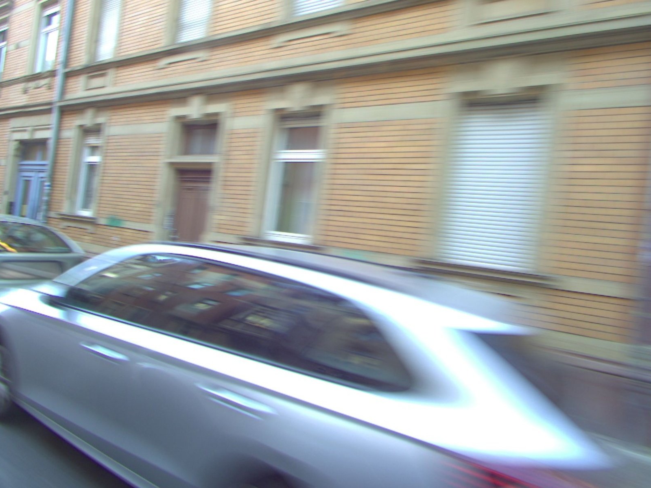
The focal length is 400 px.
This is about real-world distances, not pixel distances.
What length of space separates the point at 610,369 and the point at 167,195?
753 centimetres

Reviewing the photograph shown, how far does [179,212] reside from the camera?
8084 mm

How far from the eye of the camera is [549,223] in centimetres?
466

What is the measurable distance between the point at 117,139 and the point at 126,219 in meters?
1.81

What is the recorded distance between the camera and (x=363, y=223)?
19.0 ft

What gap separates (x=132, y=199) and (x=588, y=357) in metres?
8.33

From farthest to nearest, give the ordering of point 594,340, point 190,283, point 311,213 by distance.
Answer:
point 311,213 > point 594,340 > point 190,283

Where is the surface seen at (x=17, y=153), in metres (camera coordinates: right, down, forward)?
(-8.98, -2.54, 11.46)

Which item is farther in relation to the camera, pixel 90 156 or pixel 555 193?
pixel 90 156

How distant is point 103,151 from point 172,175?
2.35 meters

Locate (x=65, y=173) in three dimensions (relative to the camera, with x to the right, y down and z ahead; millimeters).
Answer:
(-6503, -1686, 9859)

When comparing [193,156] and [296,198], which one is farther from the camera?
[193,156]

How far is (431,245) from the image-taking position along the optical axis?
5269 mm

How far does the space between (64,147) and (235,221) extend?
20.1 feet

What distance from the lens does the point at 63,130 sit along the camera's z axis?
10.1m

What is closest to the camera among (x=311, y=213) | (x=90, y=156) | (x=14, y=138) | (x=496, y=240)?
(x=496, y=240)

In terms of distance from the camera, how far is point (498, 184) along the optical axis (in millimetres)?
5098

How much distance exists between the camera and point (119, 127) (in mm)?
8856

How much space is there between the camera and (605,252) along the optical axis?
4394 mm

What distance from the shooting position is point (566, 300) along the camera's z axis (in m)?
4.53

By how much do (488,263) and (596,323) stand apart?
1.27 m

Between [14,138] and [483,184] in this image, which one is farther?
[14,138]

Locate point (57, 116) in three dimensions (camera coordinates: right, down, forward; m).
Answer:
(-6.82, -3.13, 10.09)
